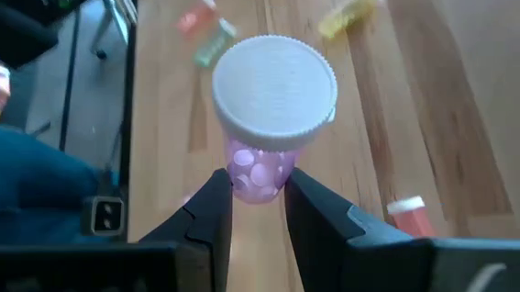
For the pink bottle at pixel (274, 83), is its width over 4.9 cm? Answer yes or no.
no

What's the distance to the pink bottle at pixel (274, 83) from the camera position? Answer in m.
0.067

